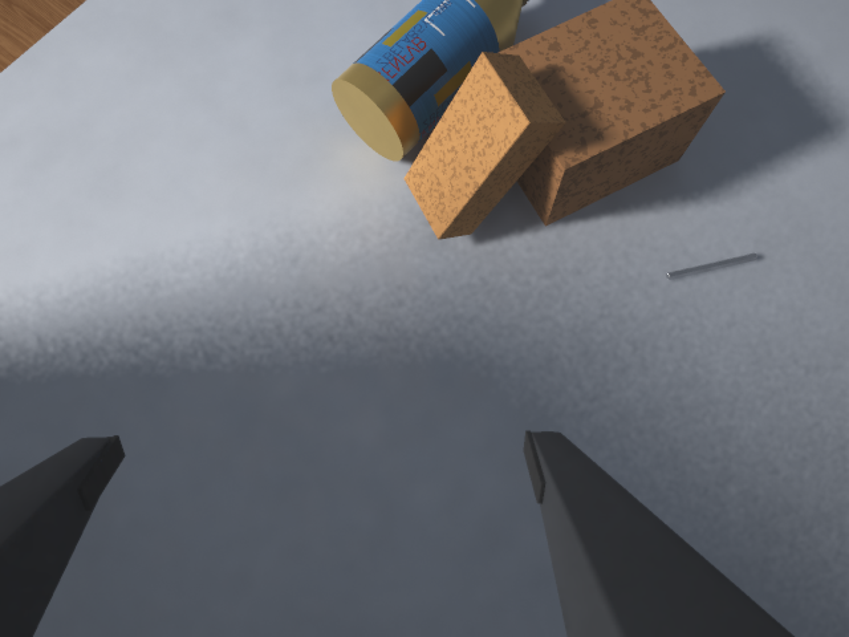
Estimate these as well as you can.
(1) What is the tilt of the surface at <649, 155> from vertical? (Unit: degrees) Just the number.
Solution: 0
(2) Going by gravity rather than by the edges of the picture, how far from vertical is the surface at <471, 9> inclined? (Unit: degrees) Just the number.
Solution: 69
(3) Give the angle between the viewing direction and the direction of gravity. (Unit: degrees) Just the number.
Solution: 17
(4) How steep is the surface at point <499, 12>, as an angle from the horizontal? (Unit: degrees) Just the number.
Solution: 45
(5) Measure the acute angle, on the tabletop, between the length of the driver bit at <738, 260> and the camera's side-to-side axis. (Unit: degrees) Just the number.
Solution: 13
